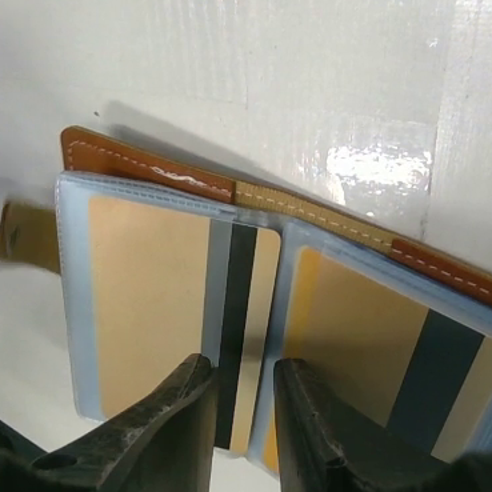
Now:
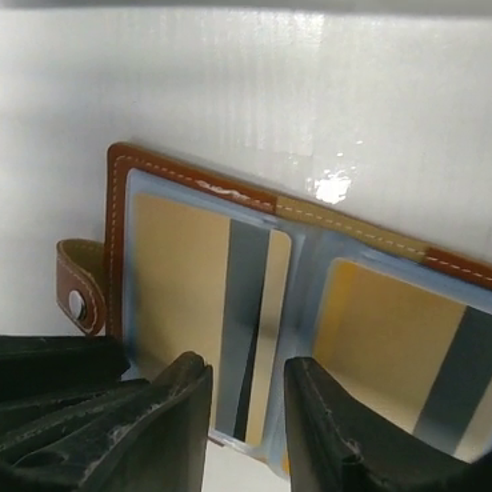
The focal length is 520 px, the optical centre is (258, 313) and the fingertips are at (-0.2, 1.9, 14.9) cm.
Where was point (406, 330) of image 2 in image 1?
[368, 330]
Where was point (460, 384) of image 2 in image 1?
[424, 397]
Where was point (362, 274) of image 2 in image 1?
[325, 265]
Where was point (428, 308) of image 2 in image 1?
[390, 309]
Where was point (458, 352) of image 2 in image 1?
[421, 363]
